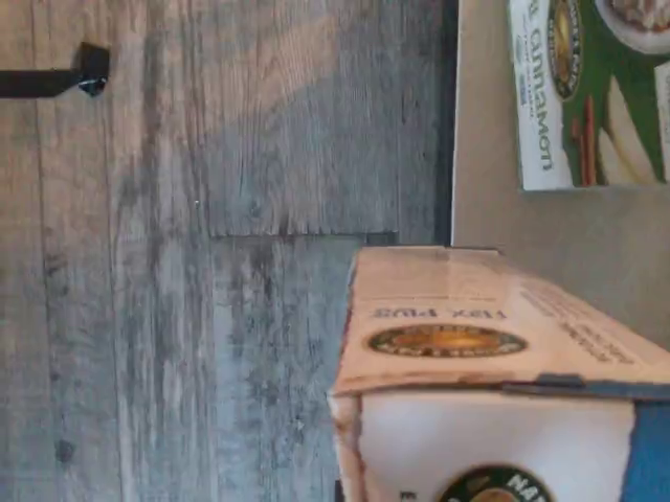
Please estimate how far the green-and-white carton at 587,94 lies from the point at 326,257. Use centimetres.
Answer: 23 cm
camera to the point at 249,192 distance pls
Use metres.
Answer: 0.44 m
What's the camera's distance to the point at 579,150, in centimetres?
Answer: 27 cm
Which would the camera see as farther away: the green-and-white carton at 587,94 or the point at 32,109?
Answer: The point at 32,109
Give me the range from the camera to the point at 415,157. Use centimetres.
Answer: 44 cm
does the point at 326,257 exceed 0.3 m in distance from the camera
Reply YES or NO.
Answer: YES
